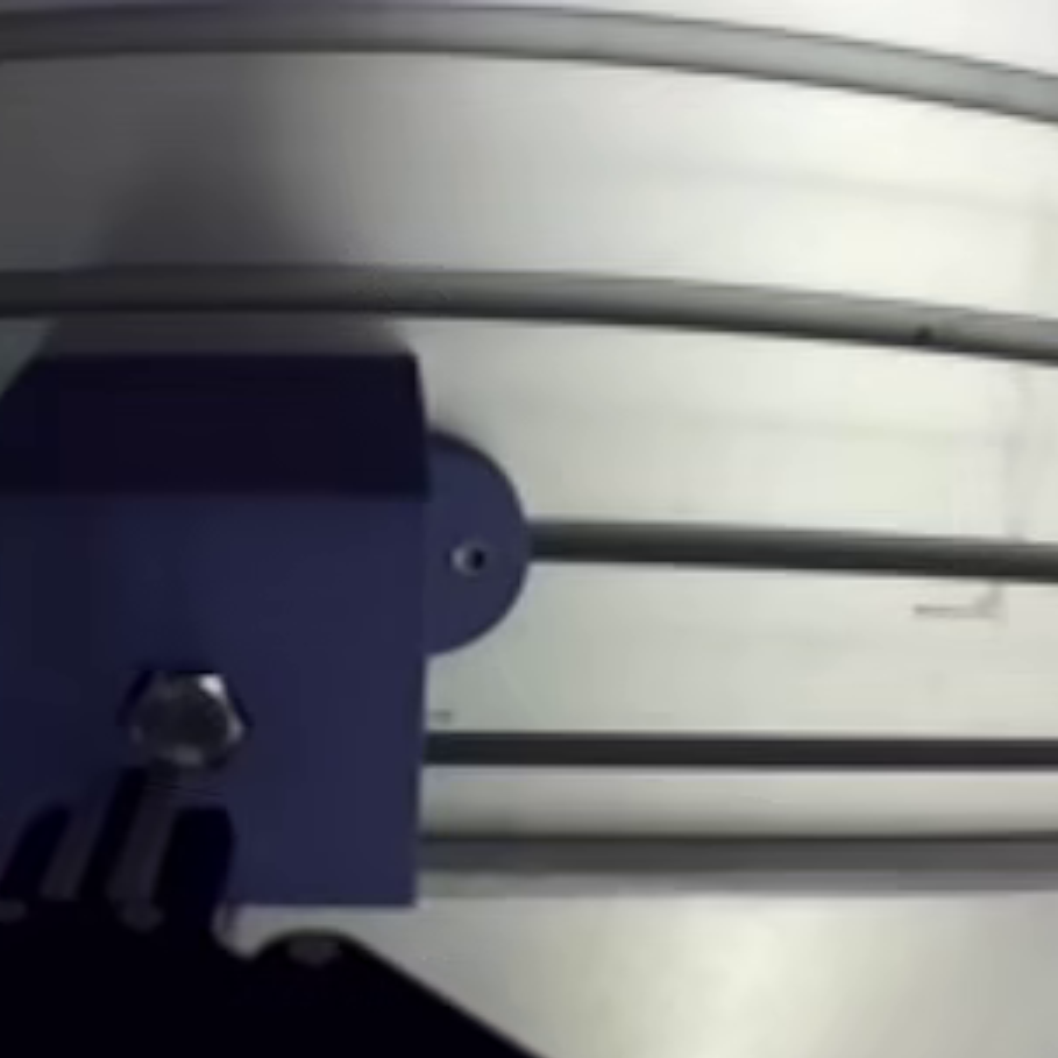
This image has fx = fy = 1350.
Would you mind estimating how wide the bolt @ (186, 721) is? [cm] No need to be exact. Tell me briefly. It's about 2 cm across.
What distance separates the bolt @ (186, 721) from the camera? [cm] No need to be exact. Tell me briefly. 20 cm from the camera.
